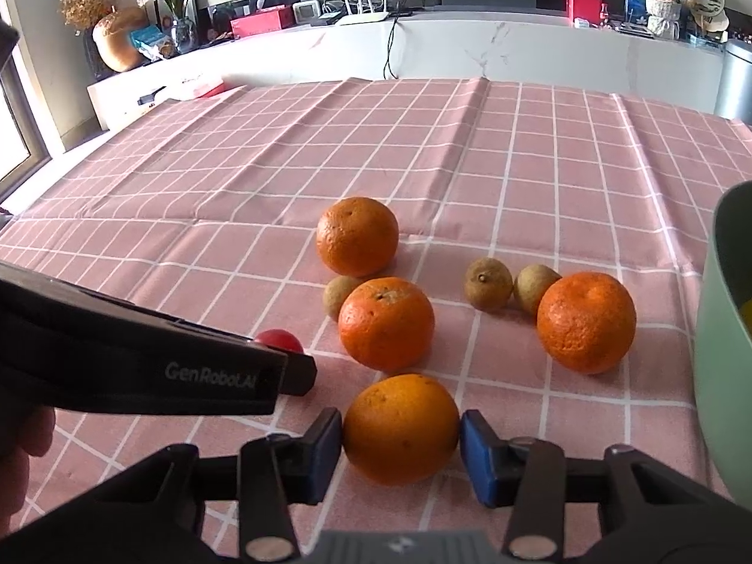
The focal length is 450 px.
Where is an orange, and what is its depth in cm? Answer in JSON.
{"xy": [402, 428], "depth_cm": 13.4}
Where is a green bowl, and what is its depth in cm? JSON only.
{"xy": [727, 329], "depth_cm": 11.3}
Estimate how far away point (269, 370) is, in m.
0.108
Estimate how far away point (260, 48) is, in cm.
154.9
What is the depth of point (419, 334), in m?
0.189
